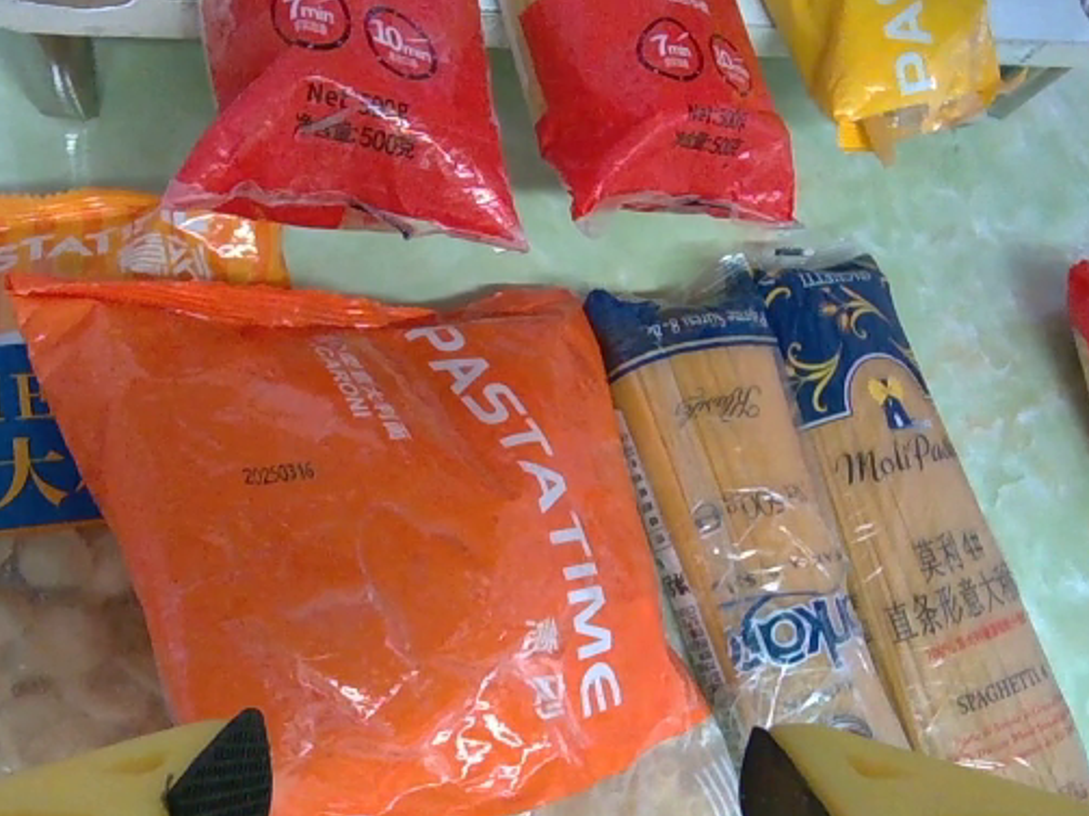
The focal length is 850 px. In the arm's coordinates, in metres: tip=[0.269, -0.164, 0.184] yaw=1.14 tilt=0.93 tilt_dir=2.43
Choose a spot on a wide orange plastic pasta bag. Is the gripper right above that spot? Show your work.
Wide orange plastic pasta bag: pixel (369, 533)
Where the gripper would land: (356, 739)
Offset right in the picture ≈ 0.000 m
Offset up in the picture ≈ 0.044 m
Picture right, in the arm's axes = (cos(yaw), sin(yaw)) = (cos(1.14), sin(1.14)) = (0.418, 0.909)
Picture up, in the arm's axes = (-sin(yaw), cos(yaw)) = (-0.909, 0.418)
Move = offset right * picture right + offset up * picture up = 0.000 * (0.418, 0.909) + 0.044 * (-0.909, 0.418) = (-0.040, 0.018) m
Target = tip + move = (0.269, -0.164) + (-0.040, 0.018) = (0.229, -0.146) m
Length of the move = sqrt((-0.040)^2 + 0.018^2) = 0.044 m
Lined up (within 0.02 m)? 0.044 >= 0.02, so no
